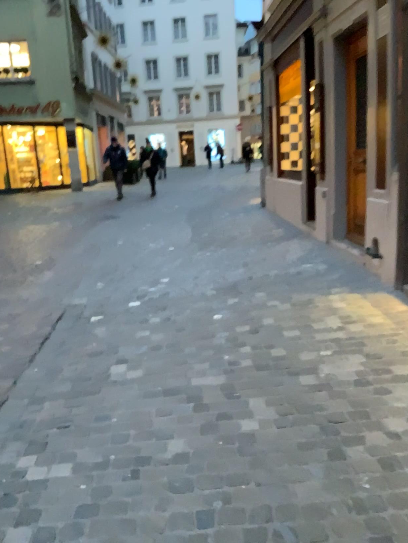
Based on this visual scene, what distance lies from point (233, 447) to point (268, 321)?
63.2 inches

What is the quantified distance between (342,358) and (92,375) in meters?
1.47

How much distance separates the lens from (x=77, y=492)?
2068mm

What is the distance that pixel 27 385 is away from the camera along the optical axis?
10.1 ft

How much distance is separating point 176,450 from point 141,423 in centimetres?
31

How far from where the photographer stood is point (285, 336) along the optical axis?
3.50 meters

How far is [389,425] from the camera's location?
235cm

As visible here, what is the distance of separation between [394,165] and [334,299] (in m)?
1.20

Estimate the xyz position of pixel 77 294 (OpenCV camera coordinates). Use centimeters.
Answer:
(-115, 21, 481)

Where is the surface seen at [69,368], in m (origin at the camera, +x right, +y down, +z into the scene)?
(-0.83, 0.60, 3.26)

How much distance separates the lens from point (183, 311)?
165 inches

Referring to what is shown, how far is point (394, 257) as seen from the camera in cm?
439

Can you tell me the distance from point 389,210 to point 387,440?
8.45 feet

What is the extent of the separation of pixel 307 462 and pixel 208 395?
2.48 ft

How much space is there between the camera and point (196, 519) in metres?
1.86

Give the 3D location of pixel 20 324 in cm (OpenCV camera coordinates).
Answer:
(-142, 41, 409)

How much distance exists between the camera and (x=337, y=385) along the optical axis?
2759 mm

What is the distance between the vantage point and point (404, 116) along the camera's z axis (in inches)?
163
